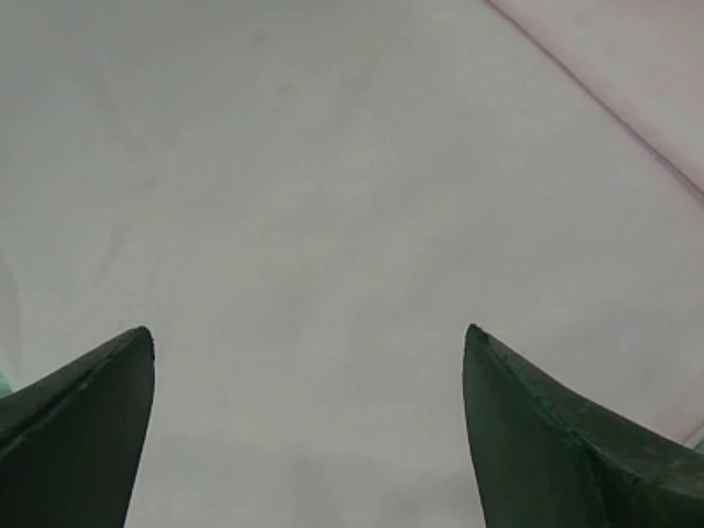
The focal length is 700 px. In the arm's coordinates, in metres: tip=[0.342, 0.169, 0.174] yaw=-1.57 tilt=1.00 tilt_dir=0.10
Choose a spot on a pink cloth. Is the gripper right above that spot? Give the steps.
Pink cloth: at (157, 87)
Where the gripper would land: (375, 343)
Error right in the picture ≈ -0.107 m
Error up in the picture ≈ 0.123 m
Picture right, in the arm's axes = (cos(yaw), sin(yaw)) = (cos(-1.57), sin(-1.57)) = (0.001, -1.000)
Picture up, in the arm's axes = (-sin(yaw), cos(yaw)) = (1.000, 0.001)
Move = error right × picture right + error up × picture up = -0.107 × (0.001, -1.000) + 0.123 × (1.000, 0.001) = (0.123, 0.107) m
Goal = tip + move = (0.342, 0.169) + (0.123, 0.107) = (0.465, 0.276) m
Length of the move = √(0.123² + 0.107²) = 0.163 m
Lined up (within 0.02 m)? 0.163 ≥ 0.02, so no
